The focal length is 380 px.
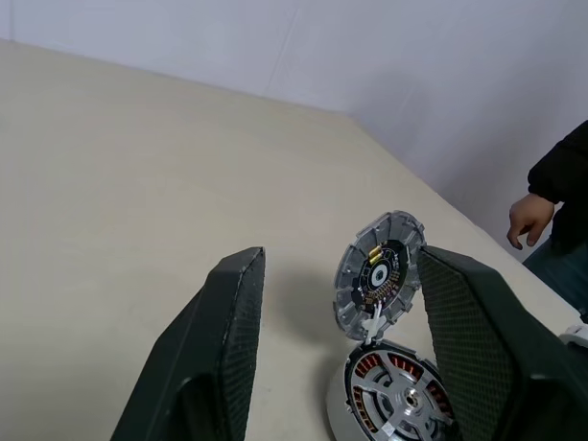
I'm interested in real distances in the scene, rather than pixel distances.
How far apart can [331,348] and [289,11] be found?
1.917 feet

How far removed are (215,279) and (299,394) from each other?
185 mm

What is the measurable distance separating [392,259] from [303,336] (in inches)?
3.39

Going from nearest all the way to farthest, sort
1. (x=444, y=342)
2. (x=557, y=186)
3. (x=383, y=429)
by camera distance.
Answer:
(x=444, y=342)
(x=383, y=429)
(x=557, y=186)

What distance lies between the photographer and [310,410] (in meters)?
0.227

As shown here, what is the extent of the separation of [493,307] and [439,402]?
0.649 ft

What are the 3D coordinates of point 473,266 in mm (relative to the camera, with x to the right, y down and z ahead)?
(39, 10, 80)

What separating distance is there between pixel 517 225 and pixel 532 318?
968mm

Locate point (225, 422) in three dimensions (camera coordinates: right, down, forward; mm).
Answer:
(-12, 35, 65)

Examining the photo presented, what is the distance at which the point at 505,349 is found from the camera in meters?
0.060

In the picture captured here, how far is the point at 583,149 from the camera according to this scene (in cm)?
84.6

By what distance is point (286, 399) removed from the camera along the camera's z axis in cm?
22.8

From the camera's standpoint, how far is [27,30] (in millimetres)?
494

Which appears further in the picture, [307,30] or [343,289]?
[307,30]

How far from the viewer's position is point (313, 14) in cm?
66.6

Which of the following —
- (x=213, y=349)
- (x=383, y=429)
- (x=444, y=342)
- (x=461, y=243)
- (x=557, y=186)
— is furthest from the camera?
(x=557, y=186)

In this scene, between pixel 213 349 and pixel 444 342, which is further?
pixel 444 342

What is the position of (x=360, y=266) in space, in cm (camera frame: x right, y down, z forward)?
(4.1, 2.9, 23.1)

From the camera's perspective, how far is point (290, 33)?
670 millimetres

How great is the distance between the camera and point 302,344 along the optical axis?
0.267 meters

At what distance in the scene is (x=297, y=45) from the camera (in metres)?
0.691

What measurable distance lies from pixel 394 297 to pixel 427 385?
0.059m

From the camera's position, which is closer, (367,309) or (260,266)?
(260,266)
